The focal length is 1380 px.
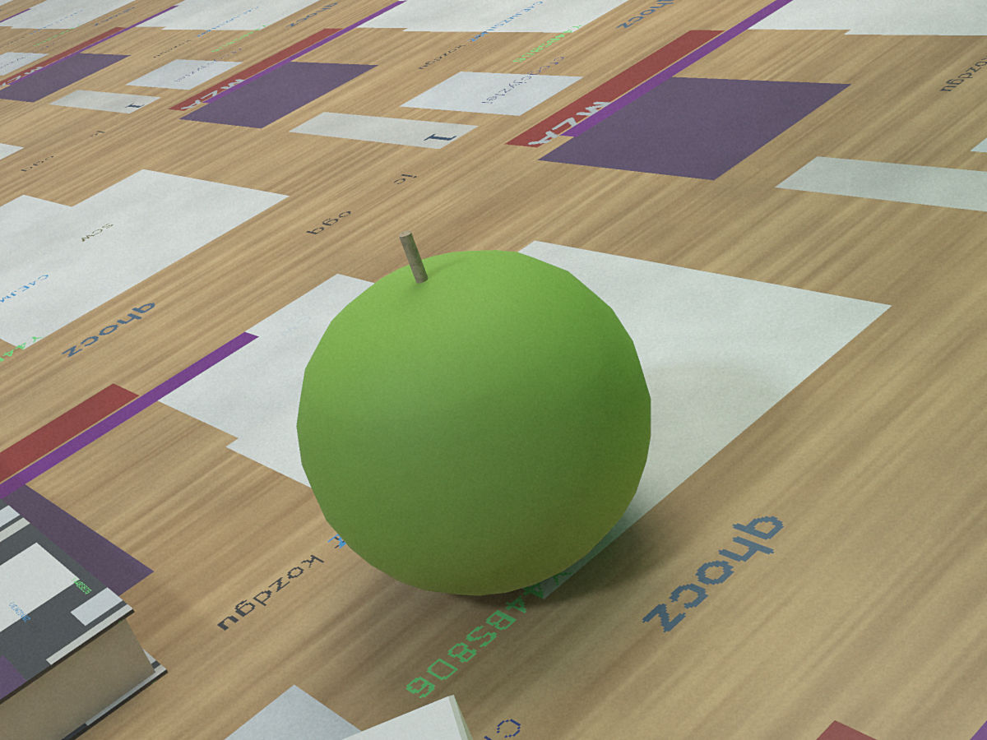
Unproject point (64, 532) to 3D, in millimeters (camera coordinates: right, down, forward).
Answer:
(-114, 43, 368)

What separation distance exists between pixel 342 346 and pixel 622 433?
5.6cm

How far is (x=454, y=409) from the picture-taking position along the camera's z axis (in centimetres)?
24.8

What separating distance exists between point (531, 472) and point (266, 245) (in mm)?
284

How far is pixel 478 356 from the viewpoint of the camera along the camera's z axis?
0.250 metres

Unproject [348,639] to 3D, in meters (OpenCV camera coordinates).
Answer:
(-0.030, 0.056, 0.289)

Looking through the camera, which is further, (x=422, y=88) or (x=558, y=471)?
(x=422, y=88)

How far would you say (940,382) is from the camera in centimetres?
30.3

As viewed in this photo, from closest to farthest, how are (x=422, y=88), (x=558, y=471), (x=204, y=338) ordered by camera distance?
(x=558, y=471)
(x=204, y=338)
(x=422, y=88)

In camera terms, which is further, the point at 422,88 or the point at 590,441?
the point at 422,88

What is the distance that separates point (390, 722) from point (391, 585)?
0.321 ft

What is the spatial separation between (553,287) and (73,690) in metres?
0.130

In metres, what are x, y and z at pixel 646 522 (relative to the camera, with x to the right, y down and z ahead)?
(0.032, 0.032, 0.292)

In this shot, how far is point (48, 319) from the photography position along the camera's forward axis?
0.515 metres

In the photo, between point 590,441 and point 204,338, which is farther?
point 204,338

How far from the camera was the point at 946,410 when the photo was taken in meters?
0.294

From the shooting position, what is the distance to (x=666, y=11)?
24.04 inches

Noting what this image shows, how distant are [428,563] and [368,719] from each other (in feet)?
0.109

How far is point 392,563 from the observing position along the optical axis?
26.5 centimetres

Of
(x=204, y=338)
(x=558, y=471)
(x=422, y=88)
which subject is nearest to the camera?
(x=558, y=471)

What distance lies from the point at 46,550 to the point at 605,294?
0.164 m

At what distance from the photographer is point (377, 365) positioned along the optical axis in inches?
10.04

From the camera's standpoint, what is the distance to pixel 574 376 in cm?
25.4
